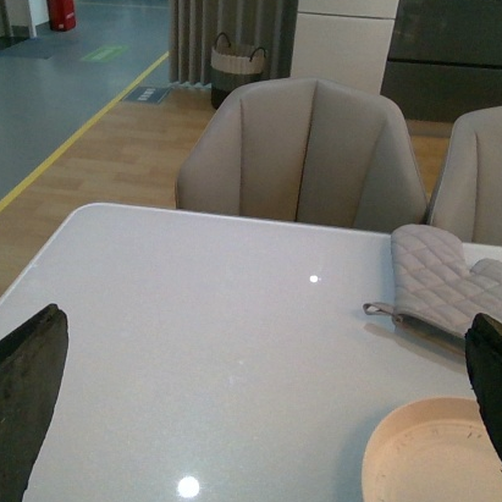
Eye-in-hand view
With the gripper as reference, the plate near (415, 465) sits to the right.
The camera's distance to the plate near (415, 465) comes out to 17 inches.
